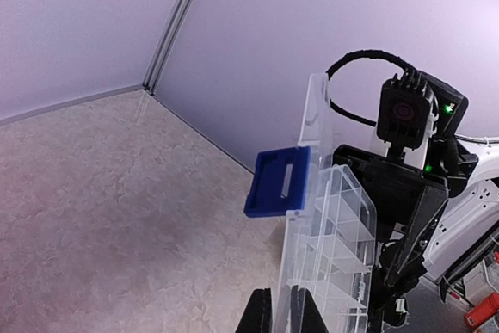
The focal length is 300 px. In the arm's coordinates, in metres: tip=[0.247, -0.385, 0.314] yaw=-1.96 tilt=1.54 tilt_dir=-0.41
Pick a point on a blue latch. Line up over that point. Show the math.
Blue latch: pixel (278, 188)
Spot straight below the gripper: (279, 300)
Gap right in the picture ≈ -0.017 m
Gap up in the picture ≈ 0.019 m
Picture right, in the arm's axes = (cos(yaw), sin(yaw)) = (cos(-1.96), sin(-1.96)) = (-0.379, -0.925)
Picture up, in the arm's axes = (-sin(yaw), cos(yaw)) = (0.925, -0.379)
Move = gap right * picture right + gap up * picture up = -0.017 * (-0.379, -0.925) + 0.019 * (0.925, -0.379) = (0.024, 0.009) m
Target = tip + move = (0.247, -0.385) + (0.024, 0.009) = (0.271, -0.376) m
Distance to move = sqrt(0.024^2 + 0.009^2) = 0.026 m
Lined up already (within 0.02 m)? 0.026 >= 0.02, so no
